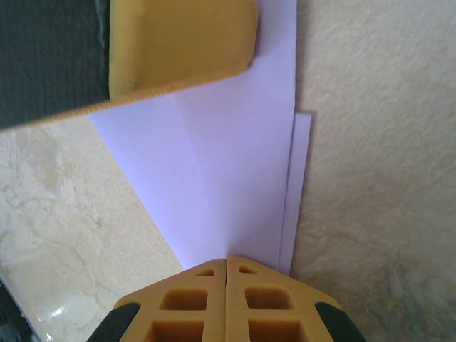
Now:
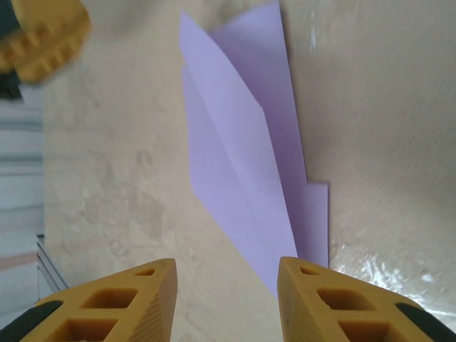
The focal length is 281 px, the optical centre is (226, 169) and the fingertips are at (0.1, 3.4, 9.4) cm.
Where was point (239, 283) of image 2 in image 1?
[160, 269]
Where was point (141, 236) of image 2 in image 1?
[35, 183]
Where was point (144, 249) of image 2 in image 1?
[41, 202]
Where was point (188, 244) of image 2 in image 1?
[91, 201]
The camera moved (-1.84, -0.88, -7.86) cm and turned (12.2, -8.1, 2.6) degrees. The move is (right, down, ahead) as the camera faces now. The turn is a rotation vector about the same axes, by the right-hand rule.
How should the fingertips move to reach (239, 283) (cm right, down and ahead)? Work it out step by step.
Same point in image 1: (160, 269)
Lens distortion: small
Corrected for the turn = (160, 269) rotated by (-12.2, 8.1, -2.6) degrees = (203, 342)
Parallax in y = 342 - 283 = 59 px
Pixels from centre = 342 - 169 = 173 px
Depth = (focal length * move down - pixels from centre * move ahead) / parallax = (281 * (-0.88) - 173 * (-7.86)) / 59 = (-247.28 - (-1359.78)) / 59 = 1112.5 / 59 = 18.9 cm
Right of the camera = (x - centre x) * depth / focal length = (239 - 226) * 18.9 / 281 = 0.9 cm
Down from the camera = (y - centre y) * depth / focal length = (283 - 169) * 18.9 / 281 = 7.7 cm
Offset = (right, down, depth) - fingertips = (0.9, 7.7, 18.9) - (0.1, 3.4, 9.4) = (0.8, 4.3, 9.5) cm
Between the fingers? no
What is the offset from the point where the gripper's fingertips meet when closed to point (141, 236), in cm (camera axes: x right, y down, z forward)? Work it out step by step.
Same point in image 1: (35, 183)
Lens distortion: small
Corrected for the turn = (35, 183) rotated by (-12.2, 8.1, -2.6) degrees = (85, 249)
Parallax in x = 85 - 141 = -56 px
Pixels from centre = 85 - 226 = -141 px
Depth = (focal length * move right - pixels from centre * move ahead) / parallax = (281 * (-1.84) - (-141) * (-7.86)) / (-56) = (-517.04 - 1108.26) / (-56) = -1625.3 / (-56) = 29.0 cm
Right of the camera = (x - centre x) * depth / focal length = (141 - 226) * 29.0 / 281 = -8.8 cm
Down from the camera = (y - centre y) * depth / focal length = (236 - 169) * 29.0 / 281 = 6.9 cm
Offset = (right, down, depth) - fingertips = (-8.8, 6.9, 29.0) - (0.1, 3.4, 9.4) = (-8.9, 3.5, 19.6) cm
Between the fingers? no
